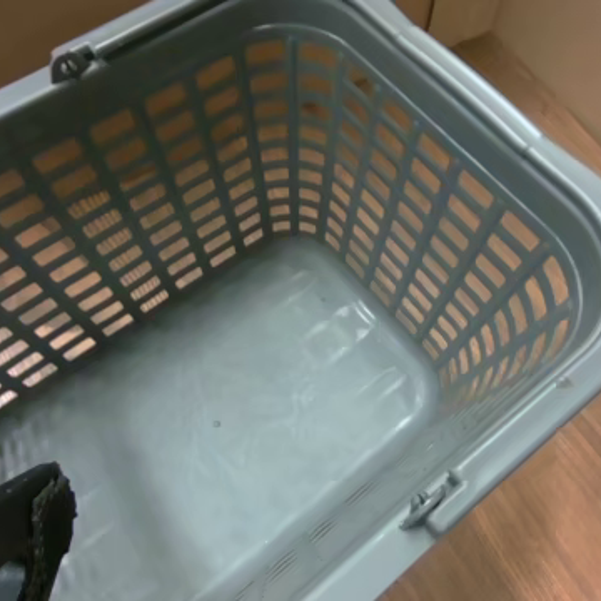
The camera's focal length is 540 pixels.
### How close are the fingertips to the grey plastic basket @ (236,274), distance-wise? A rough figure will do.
43 centimeters

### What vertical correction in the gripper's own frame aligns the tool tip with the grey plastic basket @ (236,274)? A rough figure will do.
13 centimeters down

